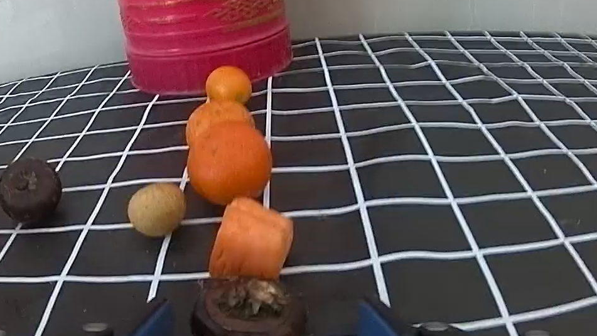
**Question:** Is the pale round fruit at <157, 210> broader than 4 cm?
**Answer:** No

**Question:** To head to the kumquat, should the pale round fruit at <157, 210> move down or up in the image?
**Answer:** Up

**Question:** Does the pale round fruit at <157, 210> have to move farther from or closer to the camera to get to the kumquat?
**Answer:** Farther

